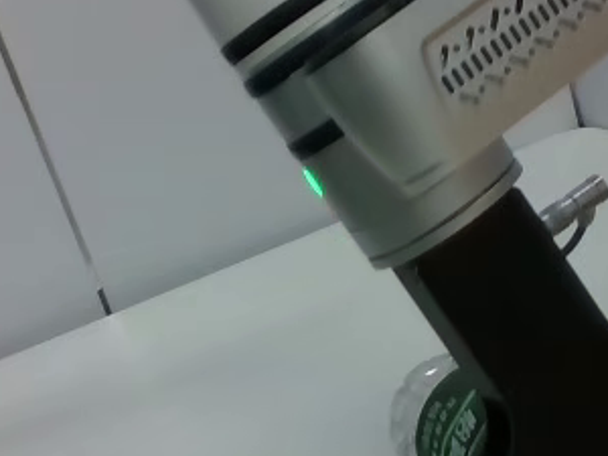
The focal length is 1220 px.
Relative to the camera, the spot at pixel (436, 246) sits at a depth of 0.37 metres.
The camera is separated from the spot at pixel (550, 126) by 1.00 metres.
The spot at pixel (163, 337) has a depth from the camera of 0.84 metres.
The range from the camera to the spot at pixel (90, 315) is 0.93 metres.
The spot at pixel (497, 153) has a depth from the camera of 0.37 metres.
